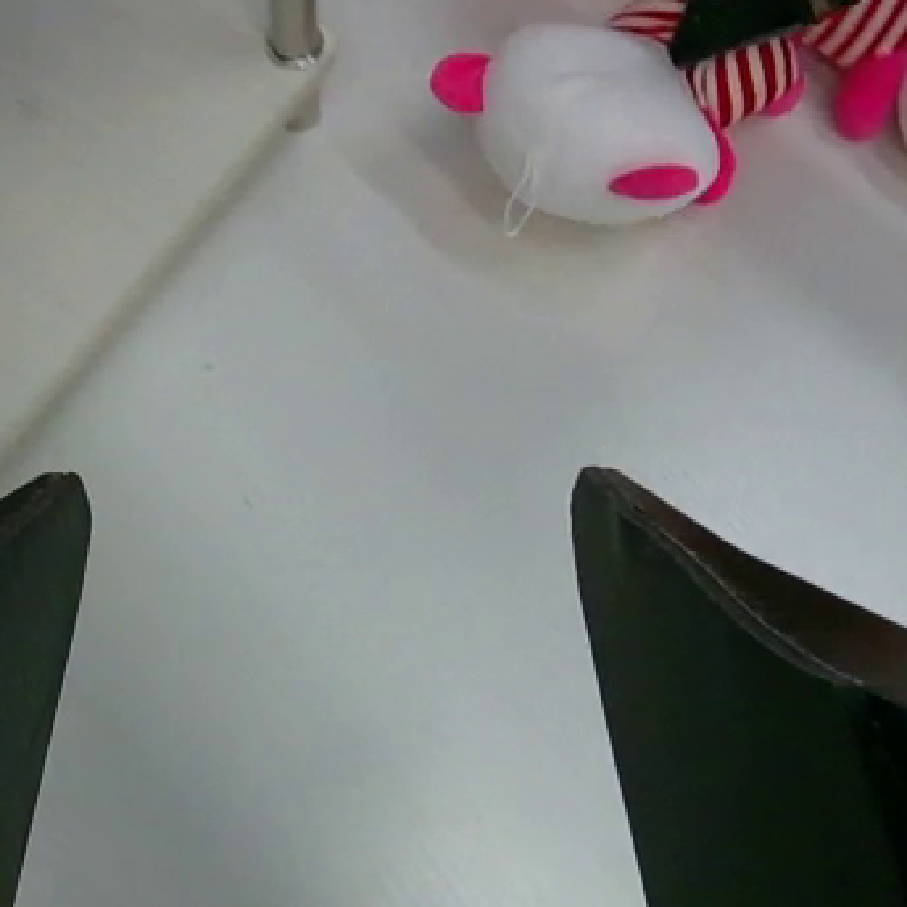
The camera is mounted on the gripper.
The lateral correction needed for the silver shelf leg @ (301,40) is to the left.
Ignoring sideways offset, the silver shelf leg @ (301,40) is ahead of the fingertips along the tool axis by 14.9in.
